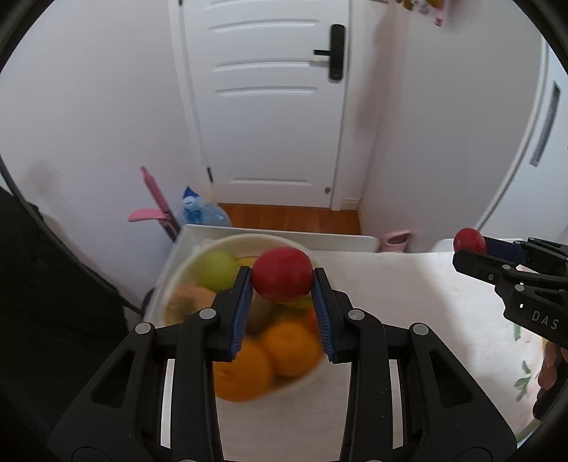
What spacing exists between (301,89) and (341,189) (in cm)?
64.5

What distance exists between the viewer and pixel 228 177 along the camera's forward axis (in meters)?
1.286

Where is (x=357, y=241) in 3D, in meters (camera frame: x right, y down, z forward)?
(0.099, 0.031, 0.276)

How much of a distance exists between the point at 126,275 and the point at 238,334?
82.9 cm

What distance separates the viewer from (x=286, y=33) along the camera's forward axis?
68.3 centimetres

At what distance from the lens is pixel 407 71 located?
574 mm

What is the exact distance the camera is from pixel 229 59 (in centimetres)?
78.3

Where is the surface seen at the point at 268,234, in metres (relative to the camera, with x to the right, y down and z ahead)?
(-0.018, 0.022, 0.279)

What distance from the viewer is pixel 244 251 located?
27.9 centimetres

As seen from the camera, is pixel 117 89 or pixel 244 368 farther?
pixel 117 89

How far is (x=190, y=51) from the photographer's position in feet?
2.413

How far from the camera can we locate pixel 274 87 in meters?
0.883

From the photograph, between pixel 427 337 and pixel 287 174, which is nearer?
pixel 427 337

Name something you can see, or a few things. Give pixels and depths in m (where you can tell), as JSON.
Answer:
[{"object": "red tomato", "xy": [282, 279], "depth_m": 0.104}, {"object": "blue water bottle", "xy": [199, 213]}, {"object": "white door", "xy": [269, 106], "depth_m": 0.951}, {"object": "pink dustpan", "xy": [152, 213], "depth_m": 0.412}, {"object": "cream fruit bowl", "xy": [185, 269], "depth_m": 0.239}]

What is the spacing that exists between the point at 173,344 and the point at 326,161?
117.8 centimetres

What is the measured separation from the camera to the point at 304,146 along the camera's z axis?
1.098 m

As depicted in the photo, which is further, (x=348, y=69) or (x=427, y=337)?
(x=348, y=69)

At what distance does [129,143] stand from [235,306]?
82.3cm
